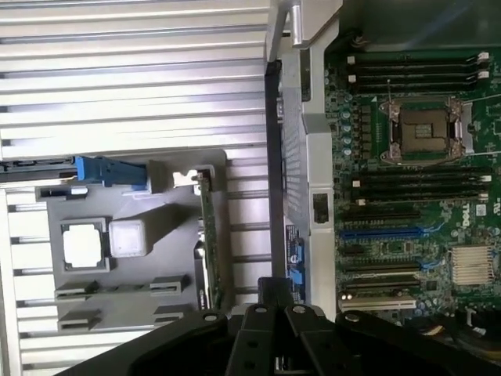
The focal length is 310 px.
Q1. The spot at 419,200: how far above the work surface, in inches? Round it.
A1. It's 1 inch up.

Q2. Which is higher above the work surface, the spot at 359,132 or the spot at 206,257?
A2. The spot at 206,257 is higher.

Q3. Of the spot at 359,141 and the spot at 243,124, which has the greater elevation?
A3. It's the spot at 359,141.

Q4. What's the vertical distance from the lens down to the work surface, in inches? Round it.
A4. It's 15 inches up.

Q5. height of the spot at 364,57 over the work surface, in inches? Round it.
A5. Its height is 1 inch.

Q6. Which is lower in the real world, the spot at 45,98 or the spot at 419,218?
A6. The spot at 45,98 is lower.

